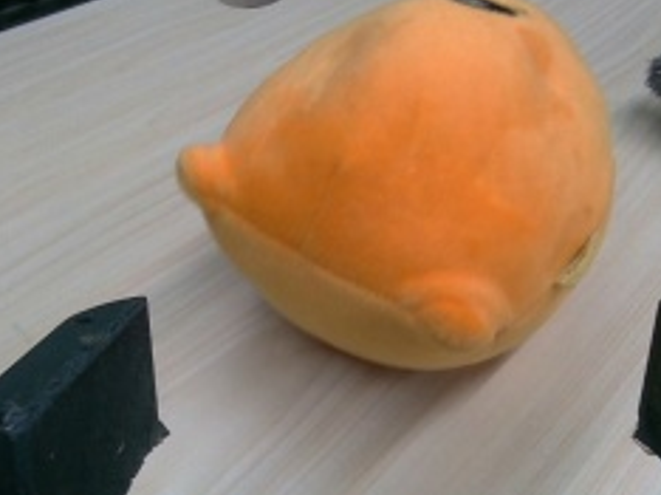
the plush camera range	16.2 centimetres
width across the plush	12.5 centimetres
